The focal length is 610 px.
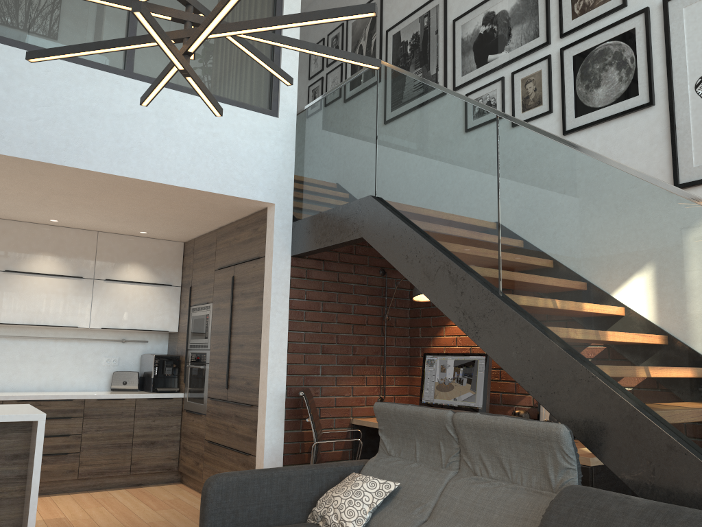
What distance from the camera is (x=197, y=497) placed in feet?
17.3

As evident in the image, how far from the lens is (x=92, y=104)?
159 inches

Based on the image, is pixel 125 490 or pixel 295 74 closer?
pixel 295 74

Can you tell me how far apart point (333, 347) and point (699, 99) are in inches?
119

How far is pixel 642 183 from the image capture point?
244 centimetres

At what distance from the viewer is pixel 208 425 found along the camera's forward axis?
537 cm

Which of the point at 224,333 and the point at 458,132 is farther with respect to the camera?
the point at 224,333

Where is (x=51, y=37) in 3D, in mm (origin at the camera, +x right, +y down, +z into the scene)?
(-1964, -1483, 3990)

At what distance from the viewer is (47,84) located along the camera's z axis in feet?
12.8

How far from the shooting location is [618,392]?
2.40 m

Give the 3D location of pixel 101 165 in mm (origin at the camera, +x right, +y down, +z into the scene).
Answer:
(-1655, -647, 4027)

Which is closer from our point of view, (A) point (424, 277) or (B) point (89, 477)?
(A) point (424, 277)

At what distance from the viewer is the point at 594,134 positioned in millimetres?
3988

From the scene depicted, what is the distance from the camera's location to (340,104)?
447 cm

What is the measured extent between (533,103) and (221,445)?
12.0 ft

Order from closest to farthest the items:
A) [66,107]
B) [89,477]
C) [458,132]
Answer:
1. [458,132]
2. [66,107]
3. [89,477]

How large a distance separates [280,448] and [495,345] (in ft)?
7.33

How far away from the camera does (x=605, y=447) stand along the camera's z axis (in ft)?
7.87

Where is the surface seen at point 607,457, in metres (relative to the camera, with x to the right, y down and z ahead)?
(1.01, 0.76, 2.39)

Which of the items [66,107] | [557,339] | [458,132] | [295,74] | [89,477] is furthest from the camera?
[89,477]

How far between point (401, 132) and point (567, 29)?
1513 mm

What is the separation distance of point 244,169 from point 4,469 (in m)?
2.53

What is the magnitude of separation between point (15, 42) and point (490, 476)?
3.78m
